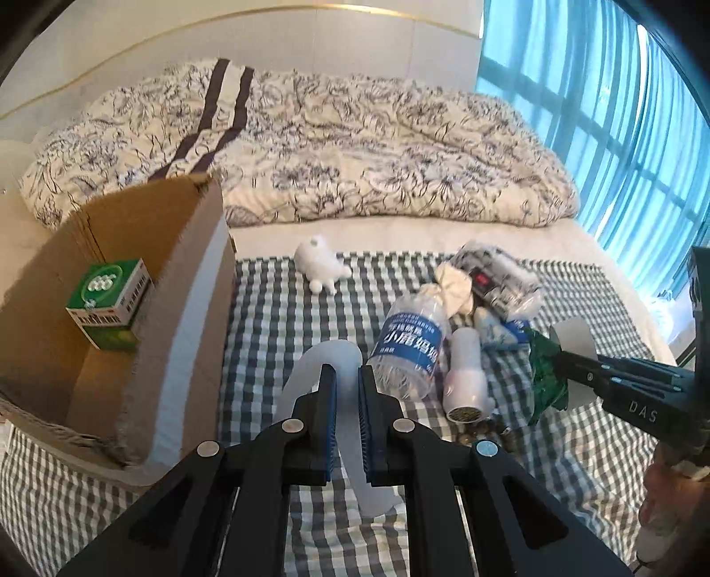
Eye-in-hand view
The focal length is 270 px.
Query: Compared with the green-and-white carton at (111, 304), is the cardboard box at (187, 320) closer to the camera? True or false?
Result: true
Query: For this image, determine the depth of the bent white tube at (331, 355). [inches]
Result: 5.1 in, roughly.
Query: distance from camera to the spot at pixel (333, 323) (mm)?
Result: Maybe 304 mm.
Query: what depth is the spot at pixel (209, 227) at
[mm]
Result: Roughly 212 mm.
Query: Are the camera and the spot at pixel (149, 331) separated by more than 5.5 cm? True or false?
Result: true
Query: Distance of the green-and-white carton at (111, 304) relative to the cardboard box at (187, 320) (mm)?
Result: Best guess: 136 mm.
